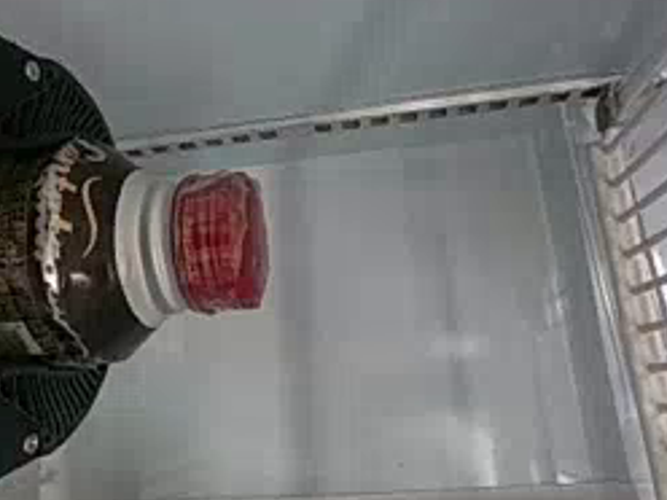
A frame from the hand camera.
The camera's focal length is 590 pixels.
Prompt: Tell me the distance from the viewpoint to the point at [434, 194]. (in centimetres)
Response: 30.9 centimetres, roughly.

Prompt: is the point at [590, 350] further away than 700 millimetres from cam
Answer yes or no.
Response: No

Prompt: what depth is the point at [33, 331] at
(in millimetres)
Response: Looks like 137 millimetres.

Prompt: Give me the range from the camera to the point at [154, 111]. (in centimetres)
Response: 26.3 centimetres or so.

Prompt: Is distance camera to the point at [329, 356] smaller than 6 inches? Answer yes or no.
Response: No

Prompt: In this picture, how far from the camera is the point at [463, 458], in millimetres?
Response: 284 millimetres or so.

